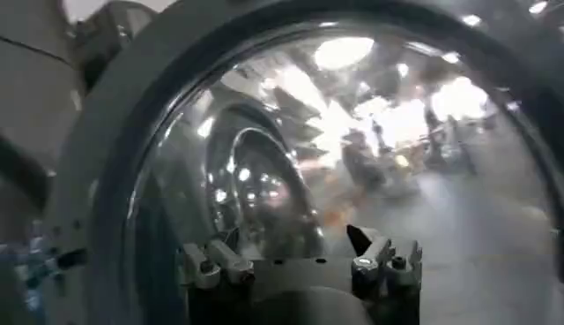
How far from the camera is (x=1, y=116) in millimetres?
275
